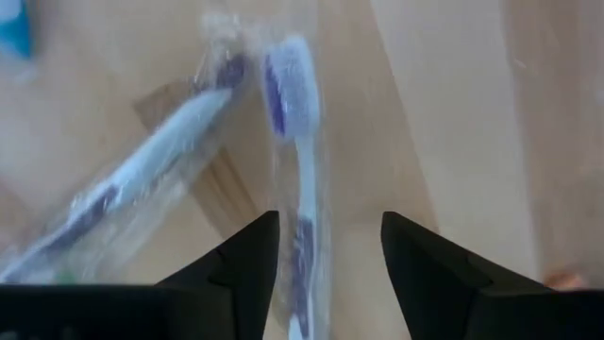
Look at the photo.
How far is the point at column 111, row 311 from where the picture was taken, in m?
0.036
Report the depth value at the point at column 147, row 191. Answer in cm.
11.3
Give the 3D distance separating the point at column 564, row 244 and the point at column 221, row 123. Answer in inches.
6.8
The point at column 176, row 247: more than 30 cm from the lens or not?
no
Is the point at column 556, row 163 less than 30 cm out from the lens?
yes
